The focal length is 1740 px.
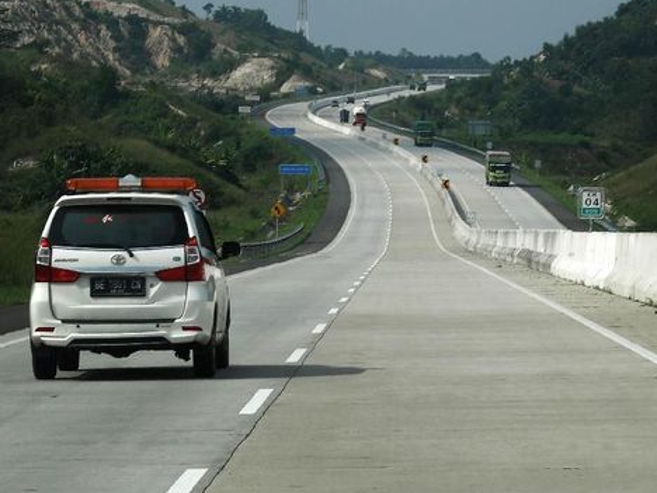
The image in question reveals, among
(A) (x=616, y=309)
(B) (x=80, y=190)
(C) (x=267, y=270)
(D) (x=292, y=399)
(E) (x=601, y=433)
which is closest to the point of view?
(E) (x=601, y=433)

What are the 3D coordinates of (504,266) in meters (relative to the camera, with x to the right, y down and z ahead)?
(5.96, 0.66, 58.70)

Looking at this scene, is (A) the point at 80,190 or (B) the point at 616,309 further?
(B) the point at 616,309

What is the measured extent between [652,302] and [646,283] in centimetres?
102

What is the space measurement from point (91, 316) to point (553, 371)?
4553mm

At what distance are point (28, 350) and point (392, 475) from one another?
39.2 feet

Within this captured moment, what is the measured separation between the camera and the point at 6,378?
688 inches

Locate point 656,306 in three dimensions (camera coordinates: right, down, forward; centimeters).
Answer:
(540, 99, 2856)

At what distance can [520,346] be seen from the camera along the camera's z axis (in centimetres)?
2061

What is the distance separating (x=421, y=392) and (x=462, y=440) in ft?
11.1

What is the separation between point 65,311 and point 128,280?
2.19 feet

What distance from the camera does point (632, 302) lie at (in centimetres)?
3051

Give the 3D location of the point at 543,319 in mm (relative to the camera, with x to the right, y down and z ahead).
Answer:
(3227, 1093, 25987)

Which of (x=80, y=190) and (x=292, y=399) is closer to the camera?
(x=292, y=399)

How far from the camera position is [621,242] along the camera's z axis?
34.1 m

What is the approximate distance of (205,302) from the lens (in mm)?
16779

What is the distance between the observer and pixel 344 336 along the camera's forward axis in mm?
22985

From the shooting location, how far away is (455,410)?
13789 mm

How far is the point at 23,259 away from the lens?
44547 millimetres

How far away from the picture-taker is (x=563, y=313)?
2739cm

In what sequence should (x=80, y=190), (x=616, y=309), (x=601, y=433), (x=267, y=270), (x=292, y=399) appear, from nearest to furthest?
(x=601, y=433), (x=292, y=399), (x=80, y=190), (x=616, y=309), (x=267, y=270)

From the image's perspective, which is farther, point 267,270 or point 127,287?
point 267,270

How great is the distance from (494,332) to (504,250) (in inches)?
1716
